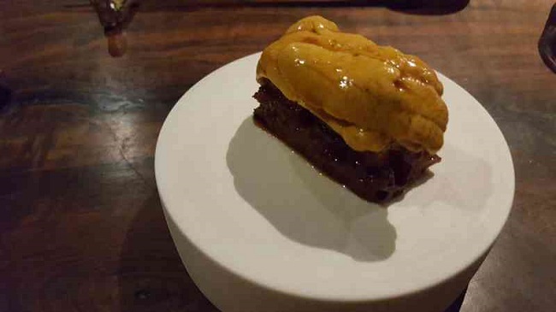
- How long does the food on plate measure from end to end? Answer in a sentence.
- It's 2.4 in long.
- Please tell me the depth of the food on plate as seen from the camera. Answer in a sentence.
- It's about 10.0 in away.
